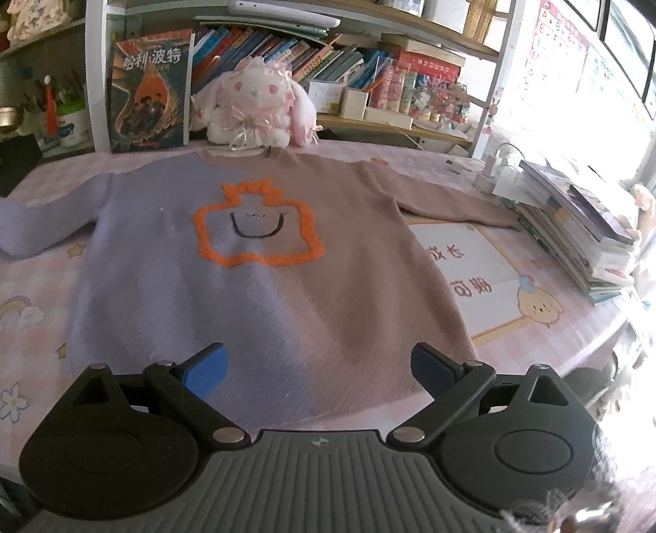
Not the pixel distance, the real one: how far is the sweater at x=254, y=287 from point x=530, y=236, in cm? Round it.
50
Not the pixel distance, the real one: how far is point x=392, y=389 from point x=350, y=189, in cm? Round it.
31
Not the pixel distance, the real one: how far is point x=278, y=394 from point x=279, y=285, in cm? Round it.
11
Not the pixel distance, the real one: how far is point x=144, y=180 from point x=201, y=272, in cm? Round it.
23
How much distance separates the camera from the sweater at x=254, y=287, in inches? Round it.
10
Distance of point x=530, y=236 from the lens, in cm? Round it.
46
